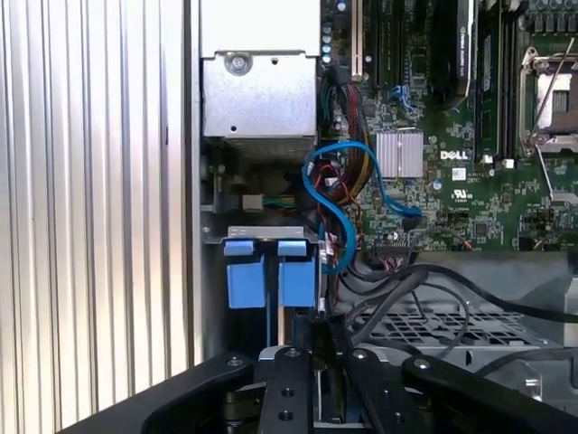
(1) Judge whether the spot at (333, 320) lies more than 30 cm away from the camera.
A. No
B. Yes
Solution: A
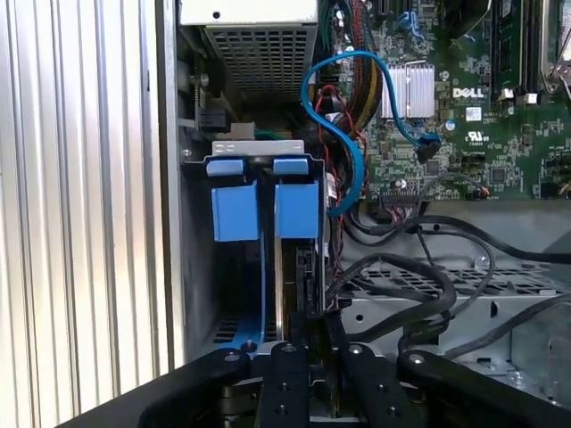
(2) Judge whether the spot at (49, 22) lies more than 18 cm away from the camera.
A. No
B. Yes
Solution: B
